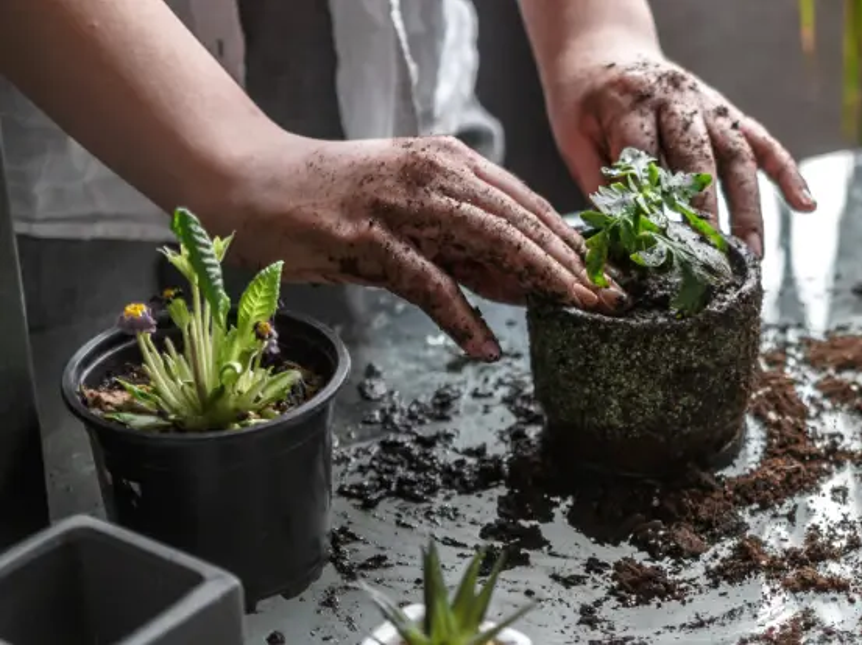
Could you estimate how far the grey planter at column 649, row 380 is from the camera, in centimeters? Approximately 95.2 centimeters.
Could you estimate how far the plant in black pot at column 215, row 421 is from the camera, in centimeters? Approximately 87.2 centimeters.
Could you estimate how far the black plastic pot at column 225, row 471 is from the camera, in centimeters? Approximately 86.0 centimeters.
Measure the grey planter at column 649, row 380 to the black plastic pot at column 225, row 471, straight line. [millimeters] Approximately 198 millimeters.
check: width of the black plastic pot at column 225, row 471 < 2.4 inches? No.
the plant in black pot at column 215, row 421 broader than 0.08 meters Yes.
